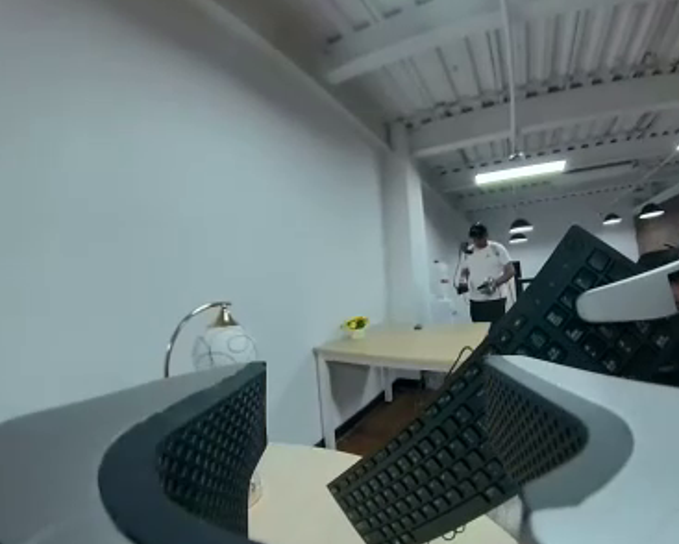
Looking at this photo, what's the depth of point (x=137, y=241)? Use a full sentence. From the lens, point (x=137, y=241) is about 0.98 m away.
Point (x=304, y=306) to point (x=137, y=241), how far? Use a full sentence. Taking depth into account, point (x=304, y=306) and point (x=137, y=241) are 1.06 m apart.
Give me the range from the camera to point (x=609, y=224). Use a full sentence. Point (x=609, y=224) appears at a camera distance of 3.92 m.
